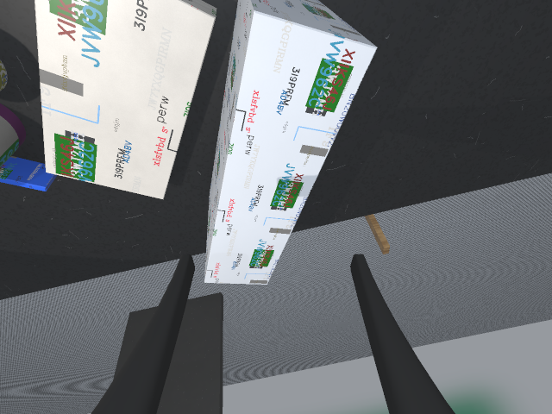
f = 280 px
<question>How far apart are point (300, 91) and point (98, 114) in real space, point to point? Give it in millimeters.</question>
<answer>207 millimeters</answer>
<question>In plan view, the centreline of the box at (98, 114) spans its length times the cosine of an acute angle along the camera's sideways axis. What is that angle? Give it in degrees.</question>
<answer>64 degrees</answer>
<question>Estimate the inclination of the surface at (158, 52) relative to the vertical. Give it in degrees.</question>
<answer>90 degrees</answer>
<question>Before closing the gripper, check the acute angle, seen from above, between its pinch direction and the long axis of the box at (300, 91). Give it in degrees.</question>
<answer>75 degrees</answer>
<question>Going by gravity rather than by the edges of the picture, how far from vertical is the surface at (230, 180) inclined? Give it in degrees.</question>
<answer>90 degrees</answer>
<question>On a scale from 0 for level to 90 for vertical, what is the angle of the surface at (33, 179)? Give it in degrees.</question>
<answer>89 degrees</answer>
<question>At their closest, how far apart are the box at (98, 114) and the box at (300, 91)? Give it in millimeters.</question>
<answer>17 millimeters</answer>
